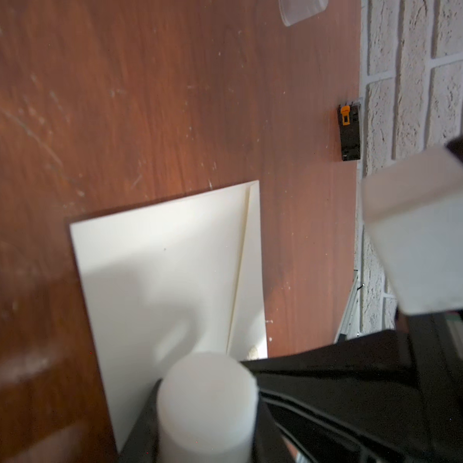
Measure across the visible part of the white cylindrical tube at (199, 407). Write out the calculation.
Actual size ≈ 2.4 cm
Endpoints: (157, 407), (256, 407)
Size in the image = 256 - 157 = 99 px
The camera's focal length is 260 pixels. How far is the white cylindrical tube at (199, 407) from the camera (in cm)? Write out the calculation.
Depth = focal length * actual size / size in the image = 260 * 2.4 / 99 = 6.3 cm
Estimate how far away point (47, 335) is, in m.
0.064
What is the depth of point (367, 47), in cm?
48.0
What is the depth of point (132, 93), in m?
0.081
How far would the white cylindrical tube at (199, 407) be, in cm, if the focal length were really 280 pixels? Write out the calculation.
Depth = focal length * actual size / size in the image = 280 * 2.4 / 99 = 6.8 cm
